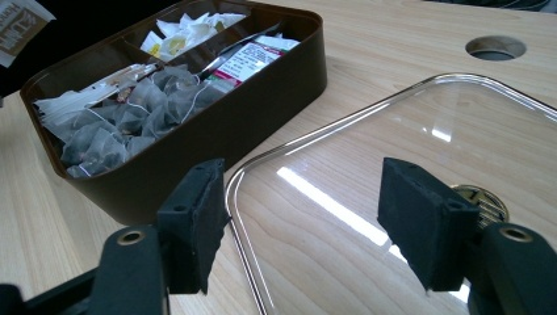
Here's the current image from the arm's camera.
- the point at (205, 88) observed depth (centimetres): 22.9
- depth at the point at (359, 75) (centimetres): 30.0
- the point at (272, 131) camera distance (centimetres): 26.2
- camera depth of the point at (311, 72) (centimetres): 26.3
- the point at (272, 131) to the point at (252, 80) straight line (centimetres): 5.7
